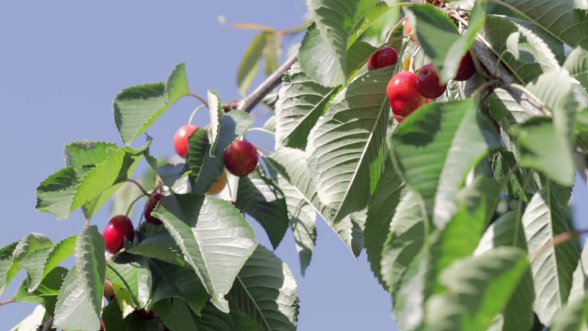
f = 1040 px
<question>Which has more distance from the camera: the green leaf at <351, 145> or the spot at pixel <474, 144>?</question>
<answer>the green leaf at <351, 145></answer>
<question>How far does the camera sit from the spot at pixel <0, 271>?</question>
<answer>roughly 655 millimetres</answer>
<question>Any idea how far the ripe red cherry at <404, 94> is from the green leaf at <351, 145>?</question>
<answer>roughly 44 millimetres</answer>
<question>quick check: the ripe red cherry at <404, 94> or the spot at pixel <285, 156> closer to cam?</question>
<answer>the ripe red cherry at <404, 94></answer>
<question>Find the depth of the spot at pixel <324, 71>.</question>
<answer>roughly 513 millimetres</answer>
